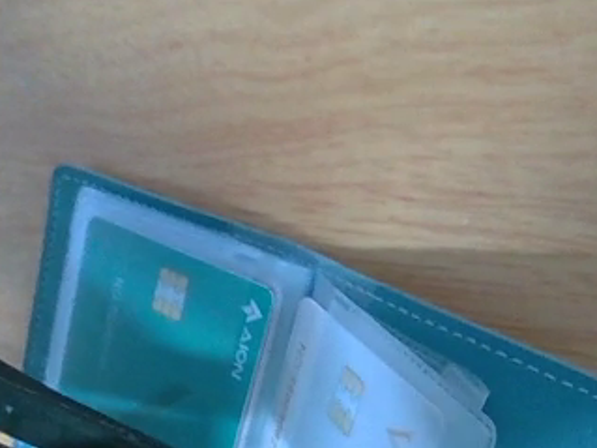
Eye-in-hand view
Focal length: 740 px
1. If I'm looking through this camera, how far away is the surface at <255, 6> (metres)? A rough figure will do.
approx. 0.17 m
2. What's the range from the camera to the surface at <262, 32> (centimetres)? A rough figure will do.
approx. 17 cm
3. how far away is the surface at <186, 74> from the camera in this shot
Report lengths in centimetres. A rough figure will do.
approx. 18 cm
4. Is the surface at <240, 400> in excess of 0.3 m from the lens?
nope
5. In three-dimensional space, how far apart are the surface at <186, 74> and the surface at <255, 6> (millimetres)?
approx. 24 mm
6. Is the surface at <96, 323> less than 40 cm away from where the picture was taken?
yep
